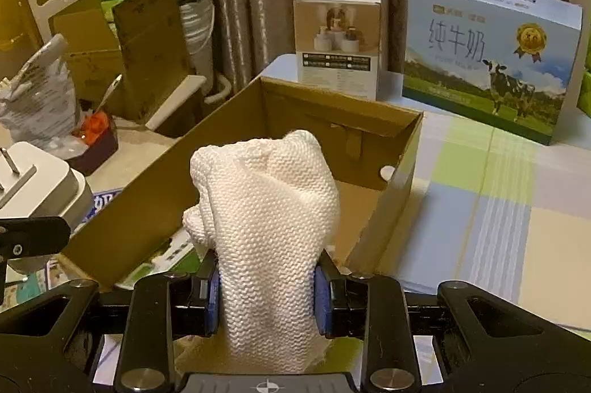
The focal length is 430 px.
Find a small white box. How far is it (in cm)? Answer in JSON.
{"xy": [339, 17], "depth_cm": 61.5}
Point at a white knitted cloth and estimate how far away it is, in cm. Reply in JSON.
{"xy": [269, 207], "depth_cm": 12.5}
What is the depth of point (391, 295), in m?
0.086
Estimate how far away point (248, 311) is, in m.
0.116
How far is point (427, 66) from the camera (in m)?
0.648
